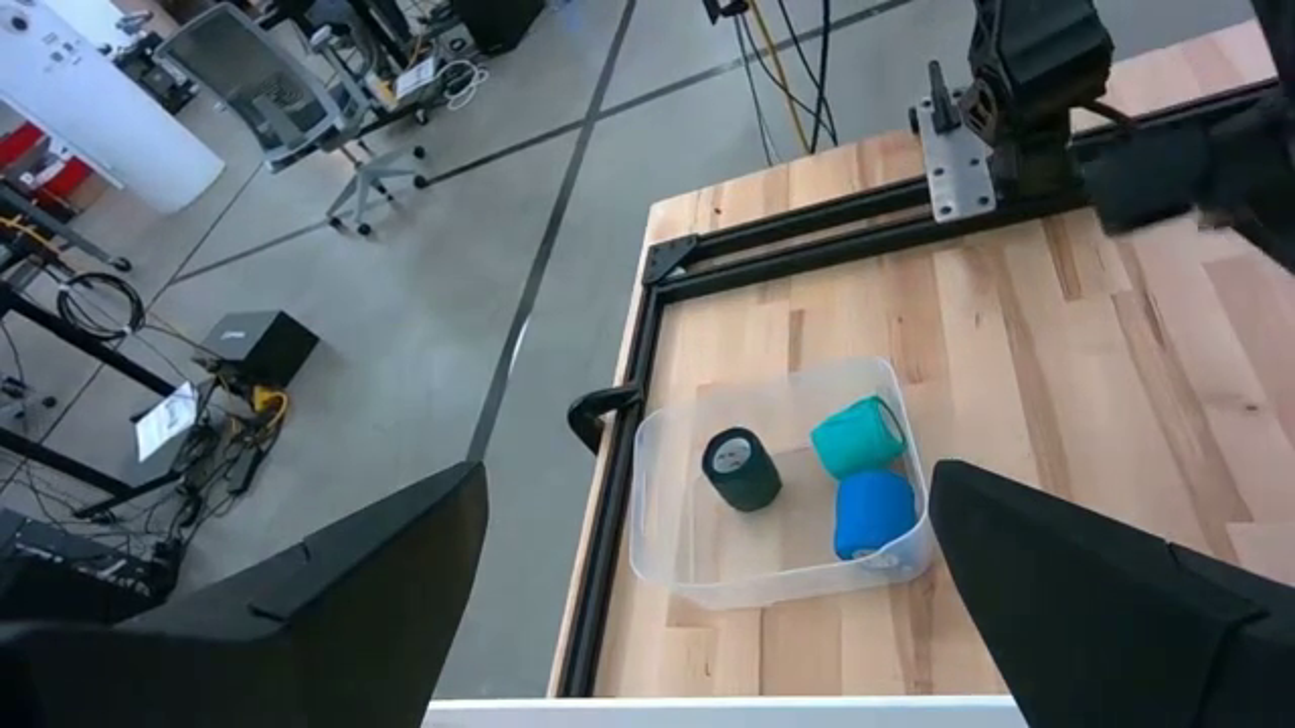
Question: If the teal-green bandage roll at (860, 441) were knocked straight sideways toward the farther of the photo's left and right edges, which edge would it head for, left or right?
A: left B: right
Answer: A: left

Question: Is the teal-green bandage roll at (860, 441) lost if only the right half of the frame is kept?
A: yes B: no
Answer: B: no

